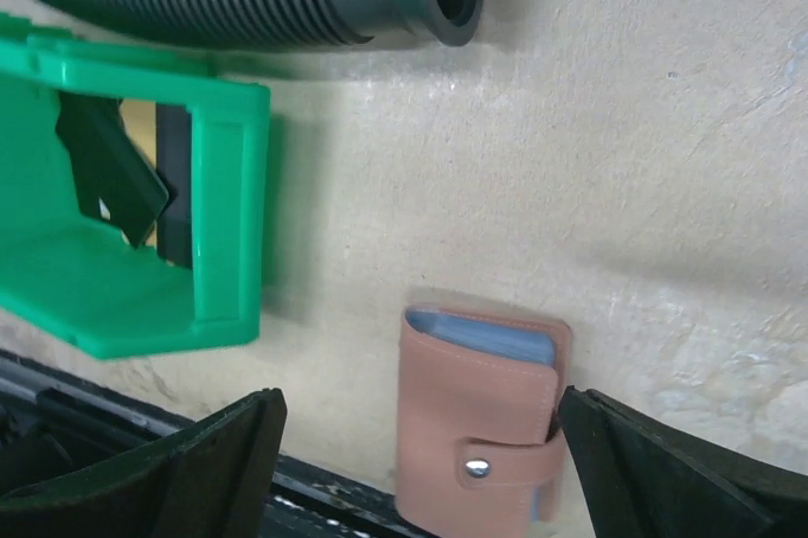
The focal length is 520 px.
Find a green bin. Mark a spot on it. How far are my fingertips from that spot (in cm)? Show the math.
Where the fingertips would meet: pixel (425, 383), depth ≈ 14.8 cm
Green bin: pixel (13, 243), depth ≈ 27.2 cm
Forward = object depth − fingertip depth = 27.2 − 14.8 = 12.4 cm
Right of the fingertips ≈ -22.2 cm
Down from the fingertips ≈ -5.2 cm
Distance = √(forward² + right² + down²) = √(12.4² + (-22.2)² + (-5.2)²) = 26.0 cm
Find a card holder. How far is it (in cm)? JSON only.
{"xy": [480, 453], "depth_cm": 21.6}
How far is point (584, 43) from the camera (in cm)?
17.9
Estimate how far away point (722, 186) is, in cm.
17.7
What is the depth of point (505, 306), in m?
0.224
